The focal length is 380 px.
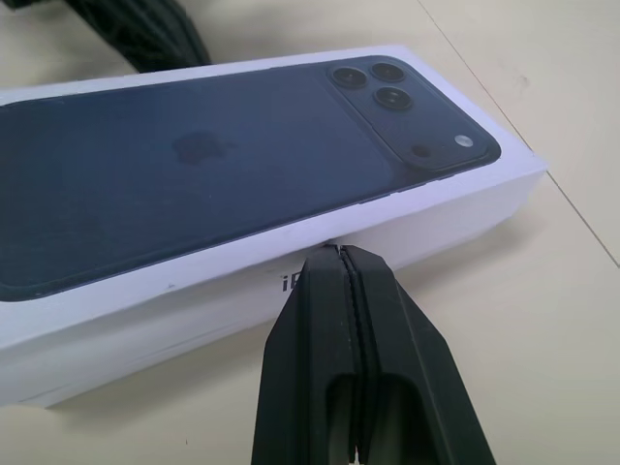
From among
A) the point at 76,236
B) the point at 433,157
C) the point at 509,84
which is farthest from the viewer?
the point at 509,84

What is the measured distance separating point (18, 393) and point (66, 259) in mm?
37

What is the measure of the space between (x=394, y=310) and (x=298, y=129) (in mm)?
72

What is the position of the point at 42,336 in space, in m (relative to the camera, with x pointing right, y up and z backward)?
(-0.051, -0.020, -0.073)

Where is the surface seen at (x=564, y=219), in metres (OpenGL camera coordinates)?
(0.119, 0.006, -0.174)

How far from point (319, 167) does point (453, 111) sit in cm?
6.3

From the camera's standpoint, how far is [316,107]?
0.130m

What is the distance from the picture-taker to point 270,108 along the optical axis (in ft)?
0.414

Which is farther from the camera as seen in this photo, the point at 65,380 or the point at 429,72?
the point at 429,72

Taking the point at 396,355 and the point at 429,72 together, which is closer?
the point at 396,355

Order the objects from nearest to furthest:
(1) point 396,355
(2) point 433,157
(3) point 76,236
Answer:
(1) point 396,355 → (3) point 76,236 → (2) point 433,157

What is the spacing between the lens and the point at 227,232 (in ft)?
0.300

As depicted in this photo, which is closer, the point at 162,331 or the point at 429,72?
the point at 162,331

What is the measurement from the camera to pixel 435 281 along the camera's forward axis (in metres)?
0.143

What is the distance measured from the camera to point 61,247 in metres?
0.085

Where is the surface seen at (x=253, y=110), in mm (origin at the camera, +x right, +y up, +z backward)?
(-17, 39, -124)

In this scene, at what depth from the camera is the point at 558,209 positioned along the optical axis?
17.6cm

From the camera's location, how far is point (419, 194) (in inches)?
4.27

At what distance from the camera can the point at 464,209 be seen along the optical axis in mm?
119

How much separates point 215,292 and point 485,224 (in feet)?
0.335

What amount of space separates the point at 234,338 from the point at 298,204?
0.045 meters

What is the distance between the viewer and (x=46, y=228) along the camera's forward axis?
0.087 metres

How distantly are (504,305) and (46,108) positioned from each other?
16.9 cm
